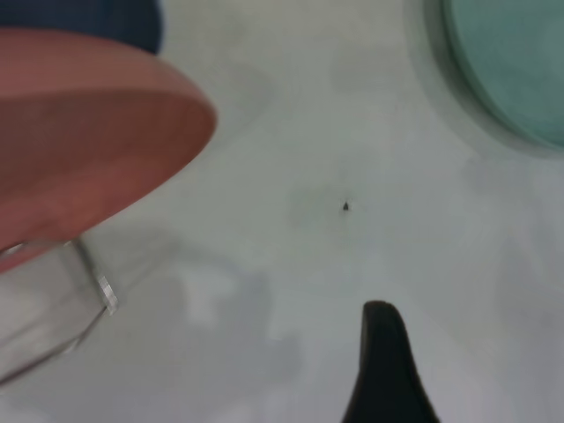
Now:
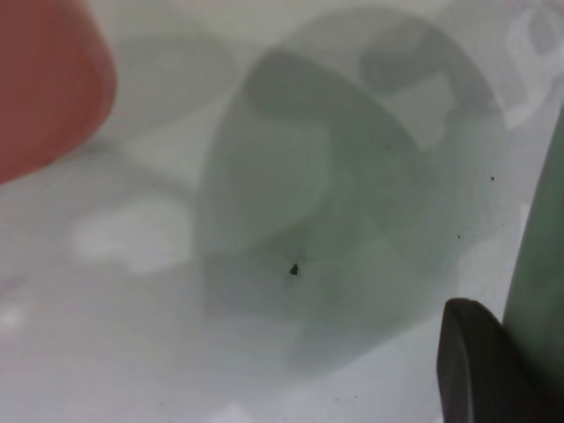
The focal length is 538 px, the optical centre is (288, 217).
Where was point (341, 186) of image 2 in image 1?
[367, 148]
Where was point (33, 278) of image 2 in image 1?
[193, 241]
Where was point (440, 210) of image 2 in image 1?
[448, 148]
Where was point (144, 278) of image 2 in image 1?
[254, 231]
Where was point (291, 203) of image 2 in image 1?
[335, 167]
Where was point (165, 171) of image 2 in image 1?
[250, 164]
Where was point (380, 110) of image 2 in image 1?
[384, 90]
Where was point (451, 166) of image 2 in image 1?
[449, 115]
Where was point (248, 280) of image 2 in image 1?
[318, 222]
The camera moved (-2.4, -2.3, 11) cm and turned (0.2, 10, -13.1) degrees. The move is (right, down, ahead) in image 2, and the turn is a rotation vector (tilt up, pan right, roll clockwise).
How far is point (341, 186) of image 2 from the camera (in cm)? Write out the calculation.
In image 1: (367, 148)
Lens distortion: small
Corrected for the turn = (367, 148) rotated by (-0.2, -10, 13.1) degrees = (286, 160)
Shift in x = 286 - 341 = -55 px
Pixels from centre = 286 - 288 = -2 px
Depth = (focal length * move right - pixels from centre * move ahead) / shift = (538 * (-2.4) - (-2) * 11) / (-55) = (-1291.2 - (-22)) / (-55) = -1269.2 / (-55) = 23.1 cm
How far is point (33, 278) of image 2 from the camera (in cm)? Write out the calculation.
In image 1: (193, 241)
Lens distortion: small
Corrected for the turn = (193, 241) rotated by (-0.2, -10, 13.1) degrees = (89, 210)
Shift in y = 210 - 278 = -68 px
Pixels from centre = 210 - 217 = -7 px
Depth = (focal length * move down - pixels from centre * move ahead) / shift = (538 * (-2.3) - (-7) * 11) / (-68) = (-1237.4 - (-77)) / (-68) = -1160.4 / (-68) = 17.1 cm
